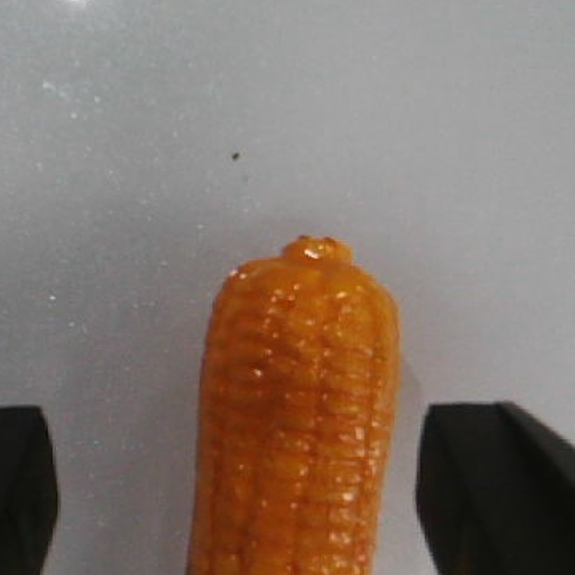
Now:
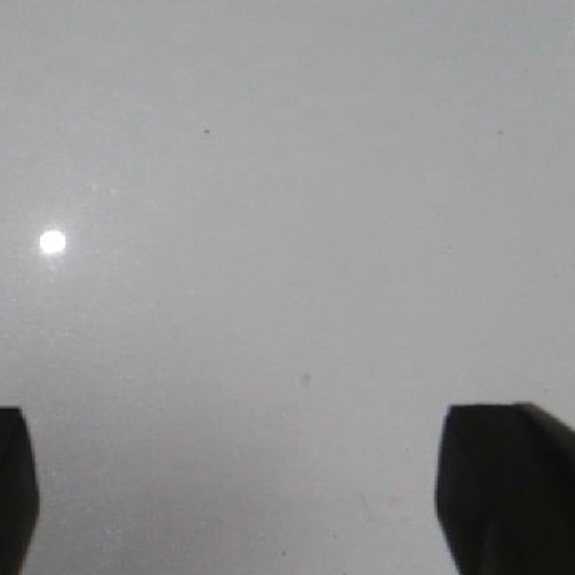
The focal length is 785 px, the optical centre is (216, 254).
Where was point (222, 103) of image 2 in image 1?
[260, 82]
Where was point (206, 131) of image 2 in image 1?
[235, 155]
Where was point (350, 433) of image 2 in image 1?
out of view
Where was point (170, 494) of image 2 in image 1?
out of view
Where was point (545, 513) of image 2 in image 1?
on the gripper
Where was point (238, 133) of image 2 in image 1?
[297, 152]
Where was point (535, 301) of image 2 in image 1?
out of view
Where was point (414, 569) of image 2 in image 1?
out of view
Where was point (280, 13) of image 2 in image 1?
out of view
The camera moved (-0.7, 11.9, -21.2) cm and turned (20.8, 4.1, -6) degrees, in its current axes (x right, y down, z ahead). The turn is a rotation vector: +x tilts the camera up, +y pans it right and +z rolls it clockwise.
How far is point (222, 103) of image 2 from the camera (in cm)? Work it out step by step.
In image 1: (260, 82)
Lens distortion: small
Corrected for the turn = (260, 82) rotated by (-20.8, -4.1, 6) degrees = (206, 373)
Parallax in y = 373 - 103 = 270 px
Pixels from centre = 373 - 254 = 119 px
Depth = (focal length × move down - pixels from centre × move ahead) / parallax = (785 × 11.9 - 119 × (-21.2)) / 270 = (9341.5 - (-2522.8)) / 270 = 11864.3 / 270 = 43.9 cm
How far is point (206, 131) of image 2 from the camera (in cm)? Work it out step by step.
In image 1: (235, 155)
Lens distortion: small
Corrected for the turn = (235, 155) rotated by (-20.8, -4.1, 6) degrees = (173, 443)
Parallax in y = 443 - 131 = 312 px
Pixels from centre = 443 - 254 = 189 px
Depth = (focal length × move down - pixels from centre × move ahead) / parallax = (785 × 11.9 - 189 × (-21.2)) / 312 = (9341.5 - (-4006.8)) / 312 = 13348.3 / 312 = 42.8 cm
